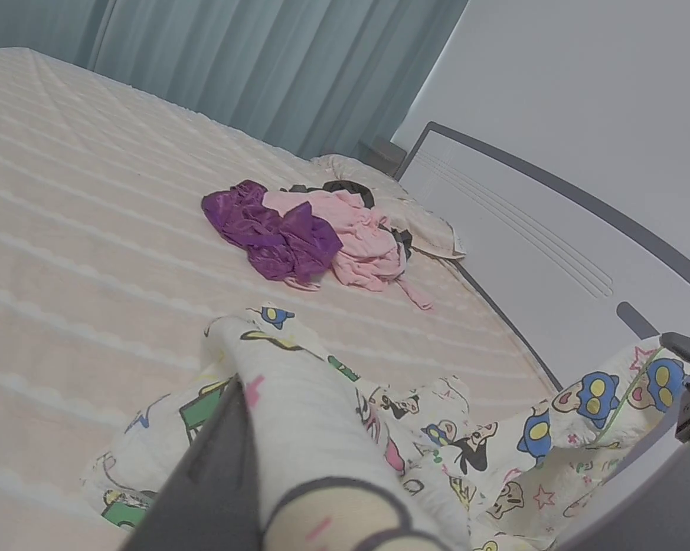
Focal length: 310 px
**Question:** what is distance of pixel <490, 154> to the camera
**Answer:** 1.110m from the camera.

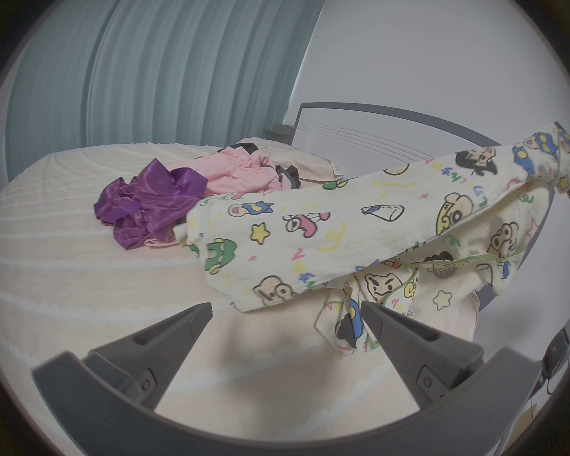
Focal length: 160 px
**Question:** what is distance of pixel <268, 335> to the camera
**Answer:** 0.155m from the camera.

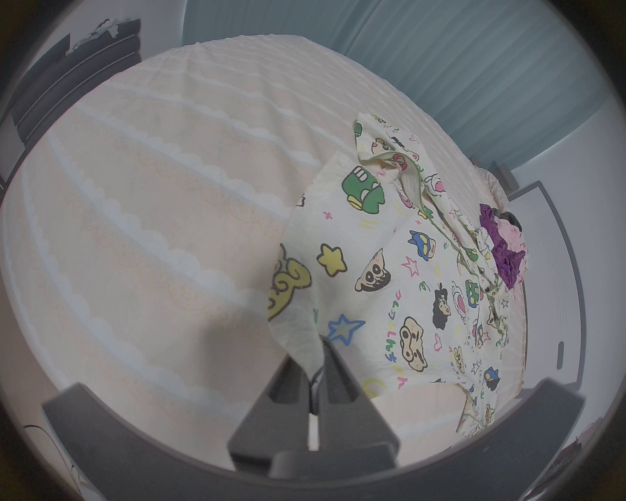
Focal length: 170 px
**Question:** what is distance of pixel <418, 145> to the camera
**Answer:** 0.242m from the camera.

